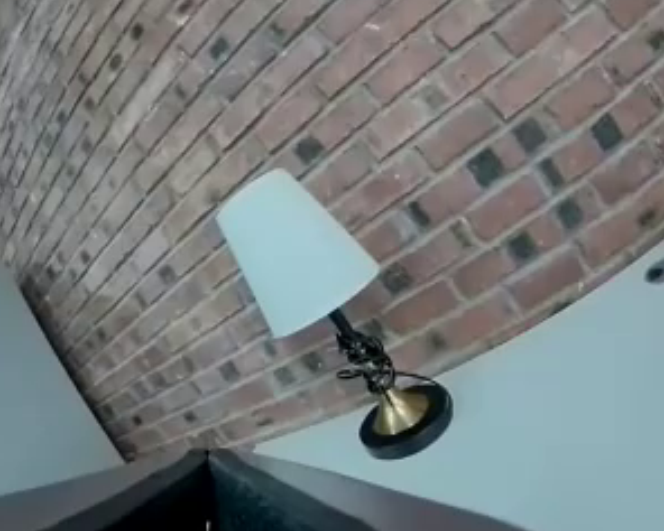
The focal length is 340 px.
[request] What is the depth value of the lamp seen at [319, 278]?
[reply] 15.1 in
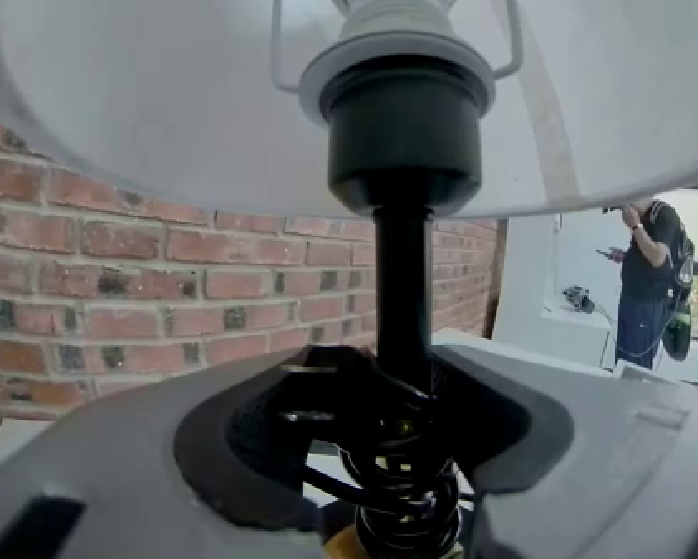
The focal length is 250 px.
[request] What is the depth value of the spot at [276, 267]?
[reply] 17.9 in
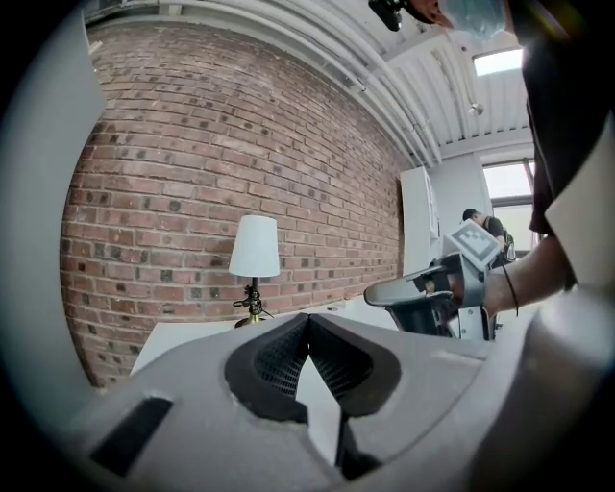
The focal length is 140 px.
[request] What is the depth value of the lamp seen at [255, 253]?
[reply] 15.2 in
